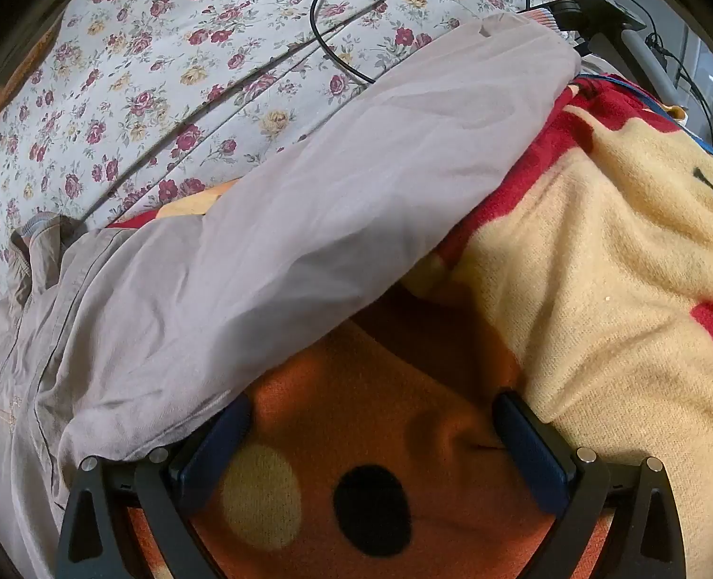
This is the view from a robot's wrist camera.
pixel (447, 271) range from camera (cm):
11.8
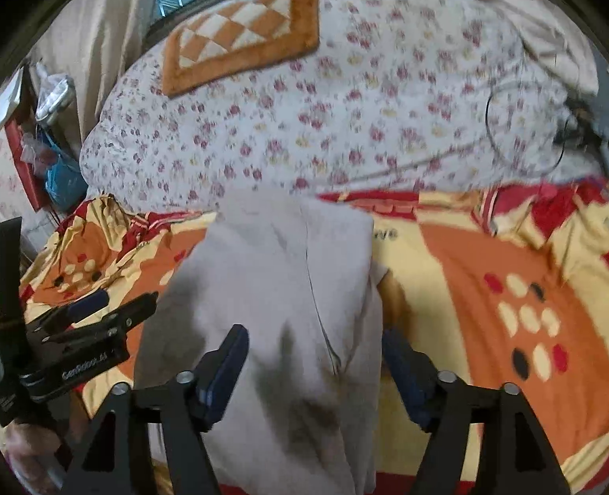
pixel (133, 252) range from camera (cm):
45.4
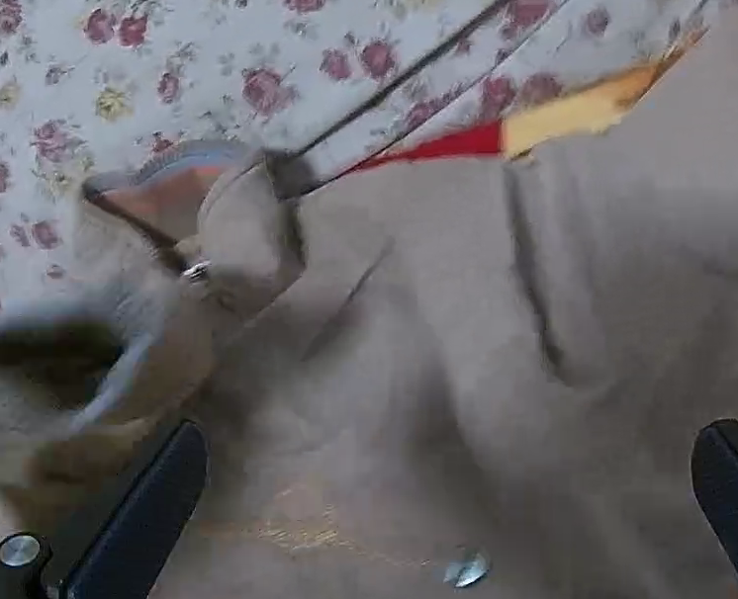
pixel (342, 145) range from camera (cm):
33.8
